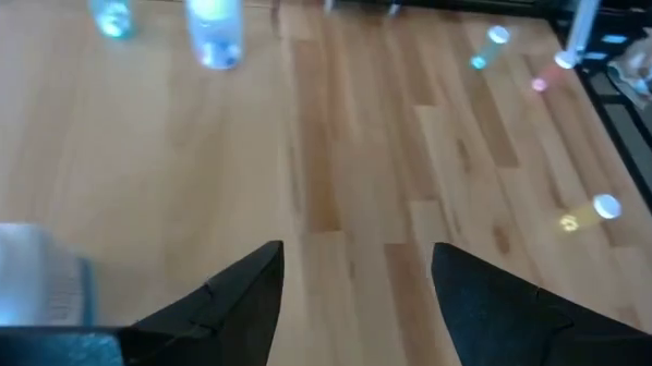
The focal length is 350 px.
If the white bottle near (36, 277) and the white cap near (607, 206) traded places in a tray, with the white cap near (607, 206) moving to where the white bottle near (36, 277) is, which way in the image would the white cap near (607, 206) move, left or right?
left

For the white cap near (607, 206) and the white bottle near (36, 277) to be equally far from the camera by moving only the white cap near (607, 206), should the white cap near (607, 206) go away from the camera or toward the camera?
toward the camera

A robot ignoring depth compares the image sizes of the white cap near (607, 206) and the white bottle near (36, 277). Would it overestimate or underestimate the true size of the white bottle near (36, 277) relative to the white cap near (607, 206)?
overestimate

After a pan to centre the white cap near (607, 206) that goes twice as far as needed, on which side of centre does the white cap near (607, 206) end up, right or left?
left

